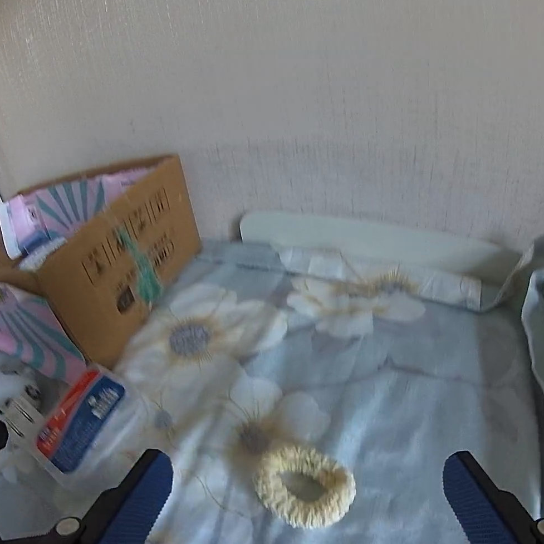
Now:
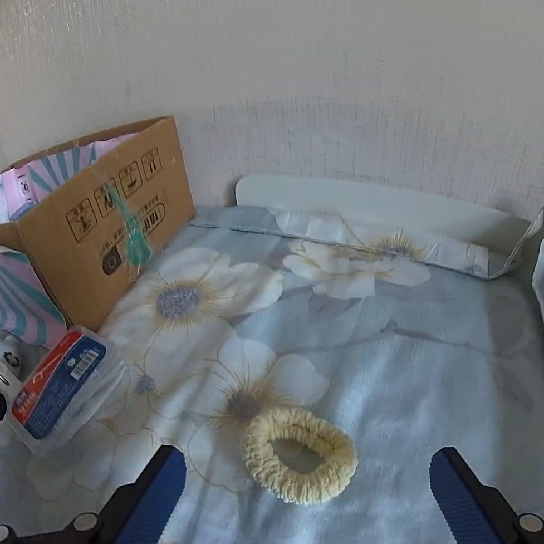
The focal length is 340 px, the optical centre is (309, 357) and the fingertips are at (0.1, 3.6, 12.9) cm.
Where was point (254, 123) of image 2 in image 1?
[257, 161]
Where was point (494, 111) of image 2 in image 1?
[487, 146]
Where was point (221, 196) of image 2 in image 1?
[227, 231]
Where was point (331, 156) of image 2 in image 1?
[330, 193]
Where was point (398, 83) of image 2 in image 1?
[395, 122]
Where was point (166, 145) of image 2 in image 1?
[173, 184]
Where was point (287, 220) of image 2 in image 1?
[289, 256]
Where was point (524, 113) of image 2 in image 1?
[517, 148]
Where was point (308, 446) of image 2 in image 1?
[312, 478]
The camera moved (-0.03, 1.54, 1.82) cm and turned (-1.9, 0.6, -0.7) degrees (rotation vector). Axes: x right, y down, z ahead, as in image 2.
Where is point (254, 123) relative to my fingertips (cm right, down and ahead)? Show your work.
Match in image 1: (257, 161)
Lens distortion: too large to triangulate
Depth by eye: about 21.6 cm
Right of the camera: about -4.2 cm
Down from the camera: about -18.2 cm
From the fingertips = (right, down, depth) - fingertips = (-4.2, -18.2, 21.6) - (0.1, 3.6, 12.9) = (-4.3, -21.8, 8.7) cm
Between the fingers? no
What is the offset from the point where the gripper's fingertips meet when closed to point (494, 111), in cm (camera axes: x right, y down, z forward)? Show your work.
Match in image 1: (487, 146)
Lens distortion: too large to triangulate
Depth by eye: about 15.6 cm
Right of the camera: about 12.3 cm
Down from the camera: about -16.4 cm
From the fingertips = (right, down, depth) - fingertips = (12.3, -16.4, 15.6) - (0.1, 3.6, 12.9) = (12.2, -20.0, 2.7) cm
Between the fingers? no
